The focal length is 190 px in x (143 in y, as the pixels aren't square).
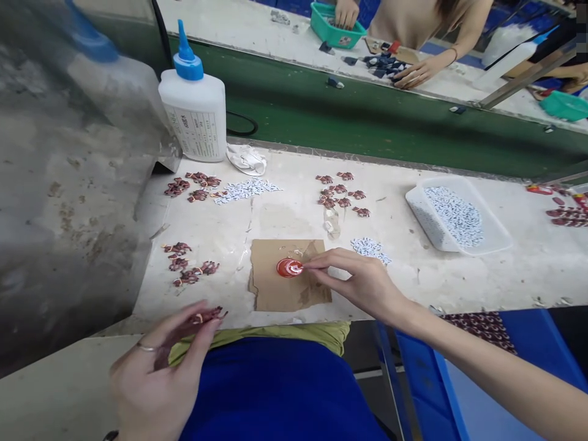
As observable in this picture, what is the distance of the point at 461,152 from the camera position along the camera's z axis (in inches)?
24.28

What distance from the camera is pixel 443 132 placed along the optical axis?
0.64 metres

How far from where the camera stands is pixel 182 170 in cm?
31.4

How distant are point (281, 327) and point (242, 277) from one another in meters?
0.23

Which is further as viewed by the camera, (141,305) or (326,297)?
(326,297)

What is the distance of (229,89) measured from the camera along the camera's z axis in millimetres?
433

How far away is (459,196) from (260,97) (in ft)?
1.82

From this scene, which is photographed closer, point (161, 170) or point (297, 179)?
point (161, 170)

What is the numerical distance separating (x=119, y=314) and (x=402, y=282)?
1.411ft

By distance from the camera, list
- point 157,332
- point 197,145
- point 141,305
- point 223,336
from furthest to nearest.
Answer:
point 223,336 > point 197,145 > point 141,305 > point 157,332

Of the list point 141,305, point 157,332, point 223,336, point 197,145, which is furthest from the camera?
point 223,336

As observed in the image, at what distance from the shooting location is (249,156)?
0.32 m

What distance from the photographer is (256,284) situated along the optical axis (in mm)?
280

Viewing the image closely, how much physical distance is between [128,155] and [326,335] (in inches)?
21.48

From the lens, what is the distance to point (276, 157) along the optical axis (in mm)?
387

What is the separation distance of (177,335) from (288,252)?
195mm

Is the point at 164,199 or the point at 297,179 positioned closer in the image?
the point at 164,199

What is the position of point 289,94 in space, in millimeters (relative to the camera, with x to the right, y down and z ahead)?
(-13, -427, 493)

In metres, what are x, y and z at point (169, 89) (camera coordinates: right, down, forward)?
(-0.138, -0.191, 0.197)

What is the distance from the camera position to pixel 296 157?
1.322ft

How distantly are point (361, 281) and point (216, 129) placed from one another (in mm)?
319

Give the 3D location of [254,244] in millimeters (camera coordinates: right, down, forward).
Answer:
(-65, 51, 307)

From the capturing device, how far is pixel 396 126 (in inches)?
23.03
